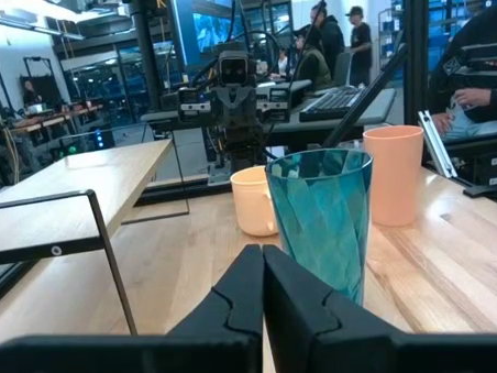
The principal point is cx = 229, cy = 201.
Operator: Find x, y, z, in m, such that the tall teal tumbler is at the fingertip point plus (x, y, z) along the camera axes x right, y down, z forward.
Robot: (0.059, 0.006, 0.175)
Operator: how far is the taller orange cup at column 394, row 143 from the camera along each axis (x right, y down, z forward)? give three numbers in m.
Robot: (0.212, -0.074, 0.456)
